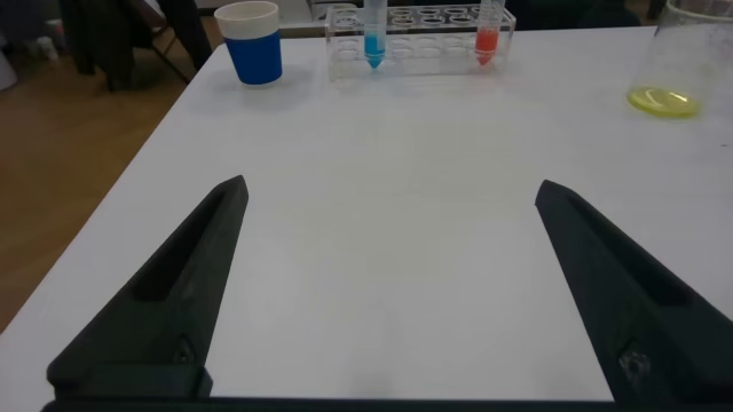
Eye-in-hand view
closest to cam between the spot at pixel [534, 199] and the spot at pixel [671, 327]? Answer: the spot at pixel [671, 327]
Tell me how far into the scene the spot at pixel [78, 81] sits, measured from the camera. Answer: approx. 2.241 meters
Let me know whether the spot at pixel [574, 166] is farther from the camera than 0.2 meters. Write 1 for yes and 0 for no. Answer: 1
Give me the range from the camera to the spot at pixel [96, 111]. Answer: approx. 1.968 meters
